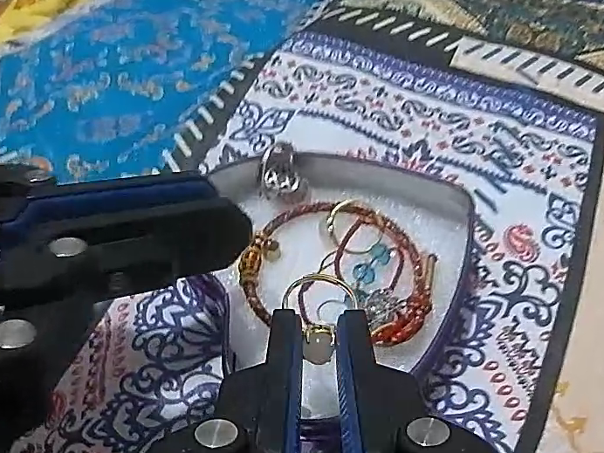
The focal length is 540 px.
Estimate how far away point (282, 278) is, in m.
0.176
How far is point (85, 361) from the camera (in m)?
0.194
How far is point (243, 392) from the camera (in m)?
0.093
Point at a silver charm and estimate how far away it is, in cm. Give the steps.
Location: (279, 175)
Edge pixels: (269, 148), (287, 202)
Apparent size = √((287 − 269)² + (202 − 148)²) = 57 px
Physical size ≈ 2.1 cm
Depth = focal length × physical size ÷ apparent size = 540 × 2.1 ÷ 57 = 19.9 cm
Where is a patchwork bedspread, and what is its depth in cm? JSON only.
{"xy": [570, 25], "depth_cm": 28.6}
